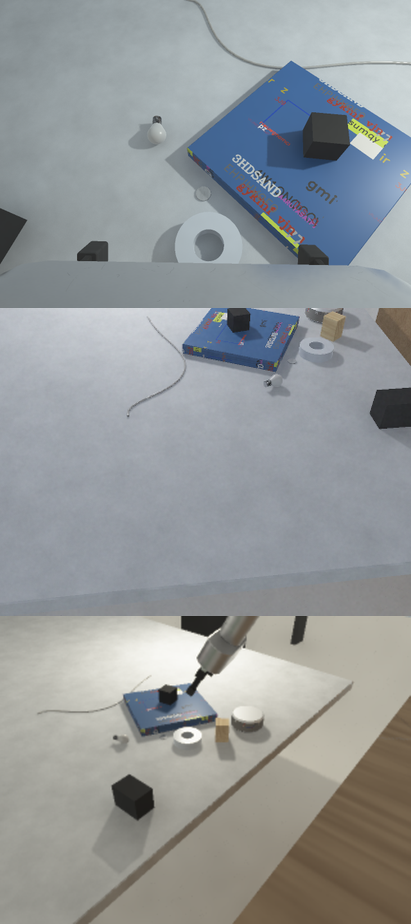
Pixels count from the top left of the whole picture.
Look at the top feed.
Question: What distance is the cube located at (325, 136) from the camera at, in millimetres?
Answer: 303mm or so.

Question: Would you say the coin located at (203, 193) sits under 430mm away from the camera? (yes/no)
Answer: Yes

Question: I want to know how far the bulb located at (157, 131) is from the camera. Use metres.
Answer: 0.356m.

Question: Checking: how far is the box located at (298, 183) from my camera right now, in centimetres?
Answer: I'd say 31.9cm.

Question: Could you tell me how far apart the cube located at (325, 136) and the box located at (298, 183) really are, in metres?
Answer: I get 0.059m.

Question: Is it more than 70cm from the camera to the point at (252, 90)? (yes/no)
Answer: No

